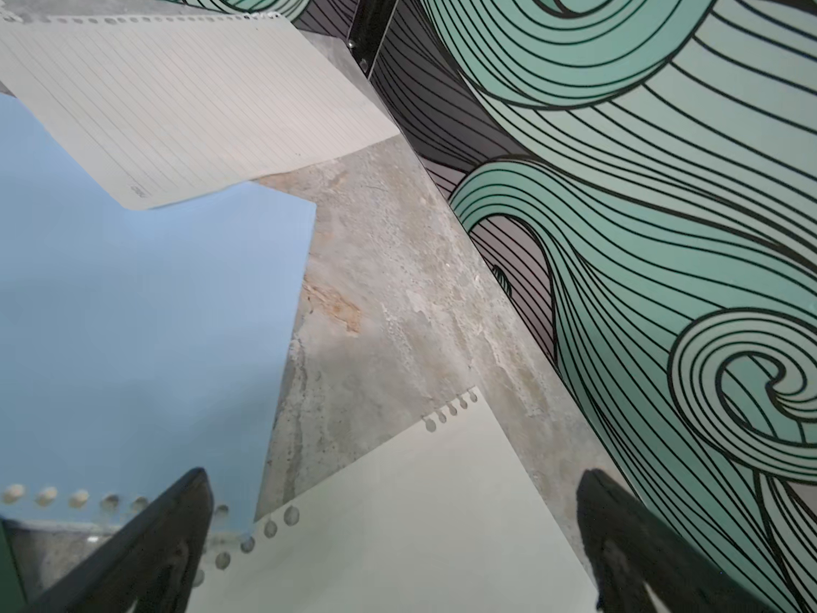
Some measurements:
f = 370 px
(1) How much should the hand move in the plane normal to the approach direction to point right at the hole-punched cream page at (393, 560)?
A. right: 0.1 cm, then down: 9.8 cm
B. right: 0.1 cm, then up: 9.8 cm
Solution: A.
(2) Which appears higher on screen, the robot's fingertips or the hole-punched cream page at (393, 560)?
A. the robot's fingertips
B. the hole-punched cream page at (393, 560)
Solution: A.
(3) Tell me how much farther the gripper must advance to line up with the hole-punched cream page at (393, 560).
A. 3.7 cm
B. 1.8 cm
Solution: A.
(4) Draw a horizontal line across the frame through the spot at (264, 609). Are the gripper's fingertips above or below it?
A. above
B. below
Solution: A.
